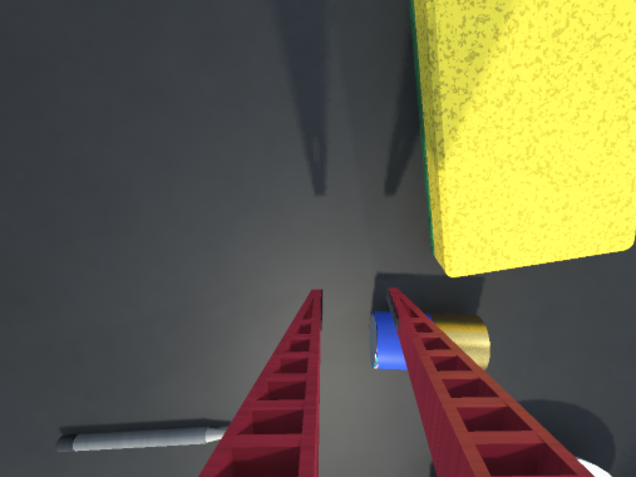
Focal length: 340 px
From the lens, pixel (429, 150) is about 12.7 cm away.
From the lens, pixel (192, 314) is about 17.4 cm away.
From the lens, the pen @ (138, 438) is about 19.8 cm away.
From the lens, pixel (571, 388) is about 18.4 cm away.
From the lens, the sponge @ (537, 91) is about 10.7 cm away.
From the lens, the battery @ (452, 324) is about 15.1 cm away.
